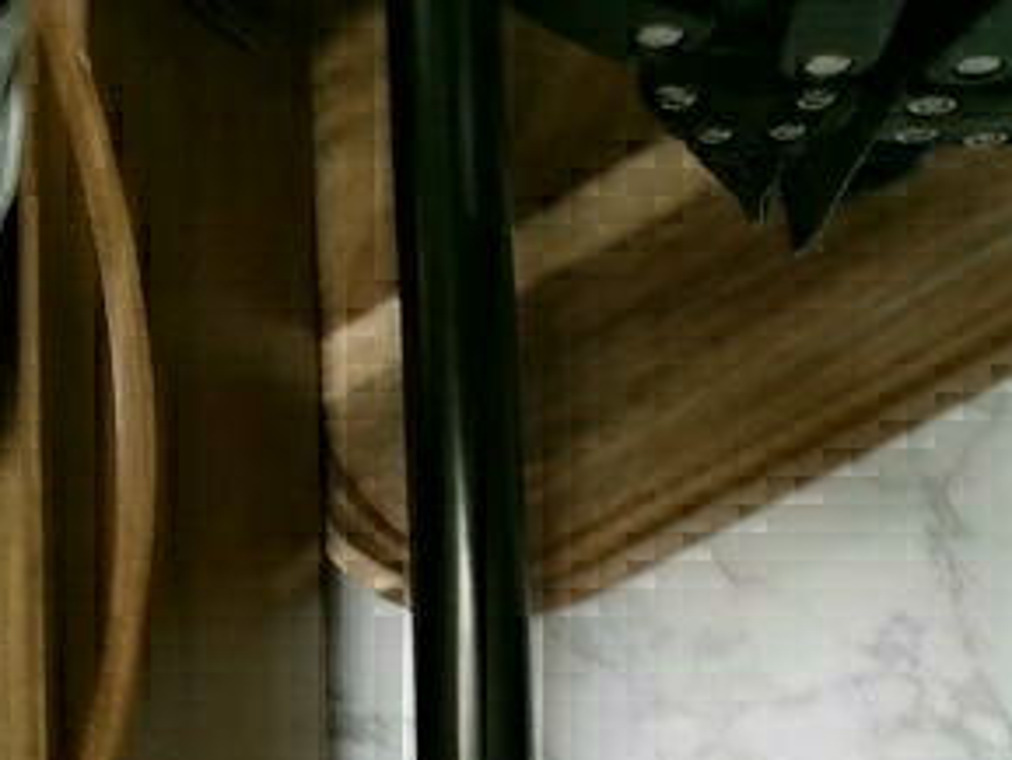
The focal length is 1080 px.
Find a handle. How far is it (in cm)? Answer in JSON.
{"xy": [463, 436], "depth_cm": 19.5}
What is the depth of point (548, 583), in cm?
26.4
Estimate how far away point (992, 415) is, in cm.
25.8
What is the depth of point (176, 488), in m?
0.199
